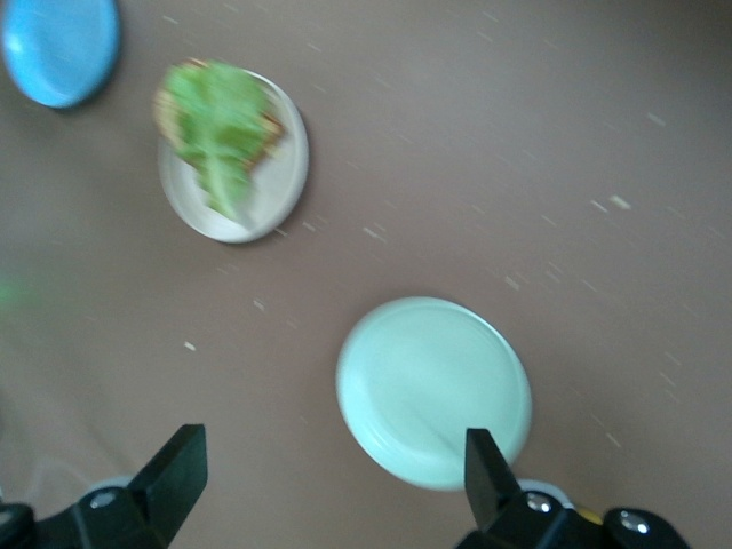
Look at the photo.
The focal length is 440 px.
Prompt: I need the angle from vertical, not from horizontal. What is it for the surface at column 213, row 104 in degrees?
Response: 81°

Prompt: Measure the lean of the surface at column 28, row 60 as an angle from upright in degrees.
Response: 58°

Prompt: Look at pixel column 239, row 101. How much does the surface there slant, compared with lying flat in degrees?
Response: 31°

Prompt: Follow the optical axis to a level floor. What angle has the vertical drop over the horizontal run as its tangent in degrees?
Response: 70°

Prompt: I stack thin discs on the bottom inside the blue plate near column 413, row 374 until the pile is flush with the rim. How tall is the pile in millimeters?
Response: 21 mm

